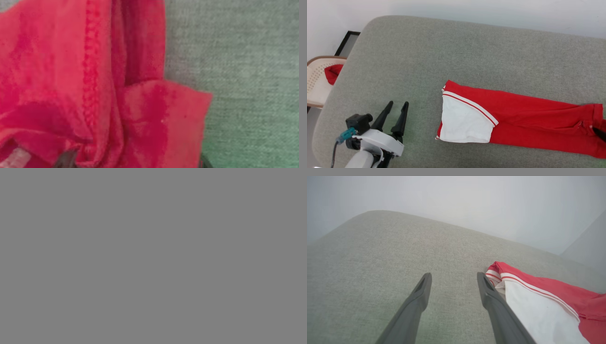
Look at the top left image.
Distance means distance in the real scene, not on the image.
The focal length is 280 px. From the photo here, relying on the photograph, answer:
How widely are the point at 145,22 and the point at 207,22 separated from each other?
2.3 centimetres

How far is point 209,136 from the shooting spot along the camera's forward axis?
0.099 meters

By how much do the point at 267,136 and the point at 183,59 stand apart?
3.9 centimetres

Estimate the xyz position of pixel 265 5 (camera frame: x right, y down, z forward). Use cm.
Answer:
(3.9, -2.6, 10.0)

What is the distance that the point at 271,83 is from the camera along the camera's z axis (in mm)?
97

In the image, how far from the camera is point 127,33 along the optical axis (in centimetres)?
9.8

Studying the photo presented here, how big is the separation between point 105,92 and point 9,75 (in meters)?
0.046

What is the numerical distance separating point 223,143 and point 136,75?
3.9cm

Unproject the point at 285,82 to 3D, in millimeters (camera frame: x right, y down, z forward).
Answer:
(45, 0, 96)

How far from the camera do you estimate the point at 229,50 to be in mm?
101

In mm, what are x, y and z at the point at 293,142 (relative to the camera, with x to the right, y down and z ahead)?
(47, 20, 93)

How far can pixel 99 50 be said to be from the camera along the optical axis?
0.275 feet

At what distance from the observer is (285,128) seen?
94mm

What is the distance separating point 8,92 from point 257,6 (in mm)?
99

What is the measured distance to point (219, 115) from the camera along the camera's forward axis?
3.90 inches

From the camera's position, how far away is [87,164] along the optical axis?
90 millimetres

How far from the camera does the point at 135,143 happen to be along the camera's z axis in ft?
0.301

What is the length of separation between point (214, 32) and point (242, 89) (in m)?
0.022
